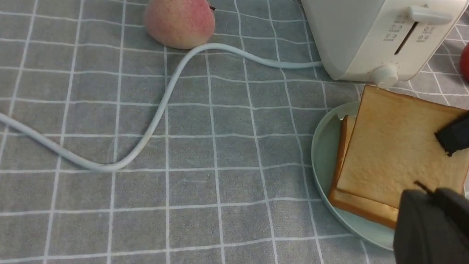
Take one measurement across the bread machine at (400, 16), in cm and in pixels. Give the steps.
Real span ≈ 18.9 cm
Edge pixels: (306, 16), (460, 16)
Span in pixels = 460 - 306 = 154 px
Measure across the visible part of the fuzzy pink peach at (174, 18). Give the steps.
Real span ≈ 7.4 cm
Edge pixels: (148, 32), (208, 2)
Span in pixels = √((208 - 148)² + (32 - 2)²) = 67 px
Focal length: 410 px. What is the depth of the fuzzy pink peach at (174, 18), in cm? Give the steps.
Depth = focal length × real span / span in pixels = 410 × 7.4 / 67 = 45.3 cm
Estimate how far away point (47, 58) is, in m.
0.416
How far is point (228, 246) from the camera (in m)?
0.367
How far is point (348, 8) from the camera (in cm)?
45.7
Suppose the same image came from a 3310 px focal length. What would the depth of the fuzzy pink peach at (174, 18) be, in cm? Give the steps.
Depth = focal length × real span / span in pixels = 3310 × 7.4 / 67 = 365.6 cm
